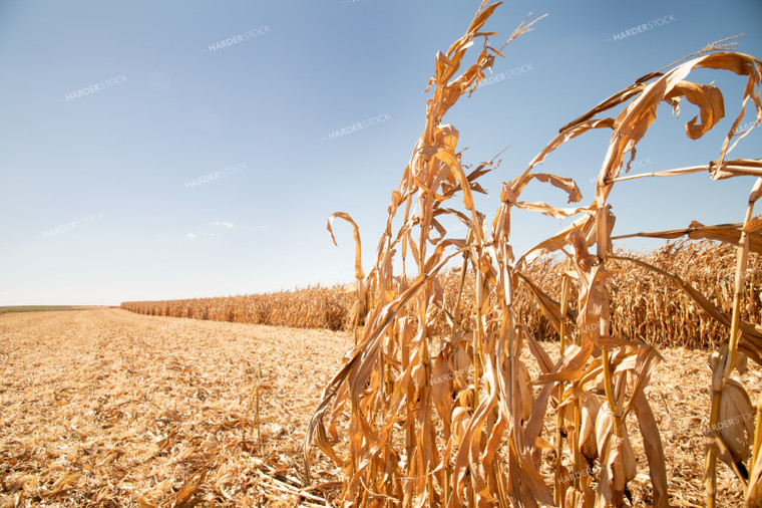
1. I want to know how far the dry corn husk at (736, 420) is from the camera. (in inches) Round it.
Around 43 in.
